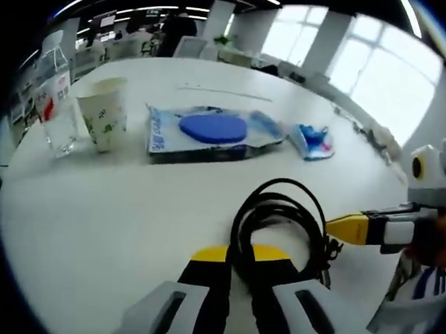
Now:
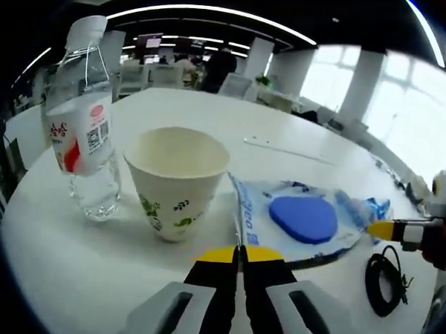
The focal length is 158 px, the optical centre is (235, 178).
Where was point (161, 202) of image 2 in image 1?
[92, 115]
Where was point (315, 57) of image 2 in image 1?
[278, 16]
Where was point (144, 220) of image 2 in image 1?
[91, 146]
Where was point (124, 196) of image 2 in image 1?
[80, 138]
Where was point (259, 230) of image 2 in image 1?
[166, 135]
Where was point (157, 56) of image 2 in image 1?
[112, 33]
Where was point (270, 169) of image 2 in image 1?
[194, 102]
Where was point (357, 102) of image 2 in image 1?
[320, 57]
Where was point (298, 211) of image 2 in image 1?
[204, 123]
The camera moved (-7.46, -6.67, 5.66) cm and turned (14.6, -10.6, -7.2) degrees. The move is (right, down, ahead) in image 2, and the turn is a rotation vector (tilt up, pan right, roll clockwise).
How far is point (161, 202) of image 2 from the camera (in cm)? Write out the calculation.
Match in image 1: (92, 115)
Lens distortion: too large to triangulate
Estimated depth ≈ 8.9 cm
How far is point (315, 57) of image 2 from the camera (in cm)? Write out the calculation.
Match in image 1: (278, 16)
Lens distortion: too large to triangulate
Estimated depth ≈ 294.9 cm
